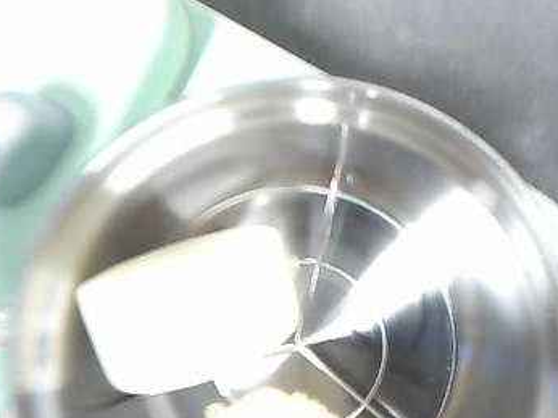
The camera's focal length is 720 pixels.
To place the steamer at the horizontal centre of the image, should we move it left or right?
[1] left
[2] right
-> 1
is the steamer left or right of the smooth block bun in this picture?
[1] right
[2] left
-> 1
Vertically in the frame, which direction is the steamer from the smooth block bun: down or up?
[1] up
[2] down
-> 1
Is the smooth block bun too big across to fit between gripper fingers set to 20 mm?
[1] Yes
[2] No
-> 1
